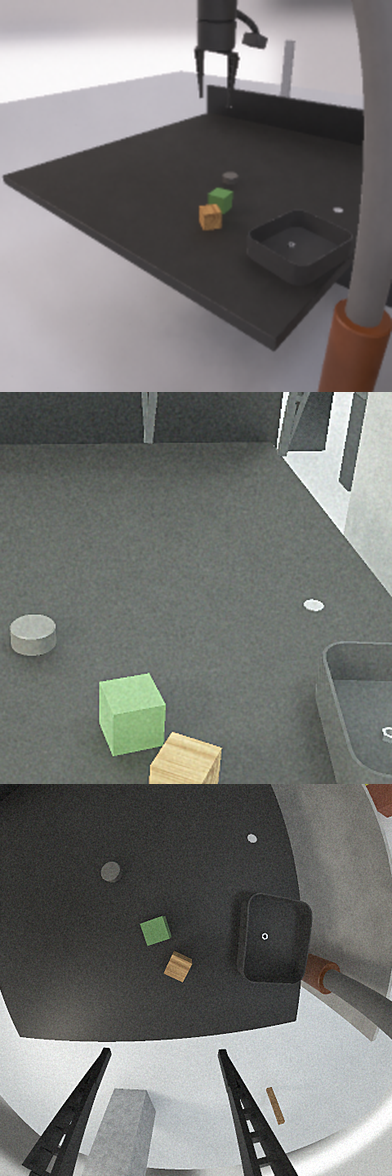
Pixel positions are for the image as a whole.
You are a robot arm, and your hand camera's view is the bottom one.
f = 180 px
Find the depth of the coin near (251,838). Roughly is fine.

about 31 cm

Find the depth of the tray near (280,941). Roughly is fine.

about 39 cm

Find the depth of the cylinder near (111,872). Roughly is fine.

about 31 cm

Find the depth of the block near (156,930). Roughly is fine.

about 33 cm

Find the depth of pixel (228,806). Roughly is fine.

about 29 cm

Find the depth of pixel (266,930). Roughly is fine.

about 38 cm

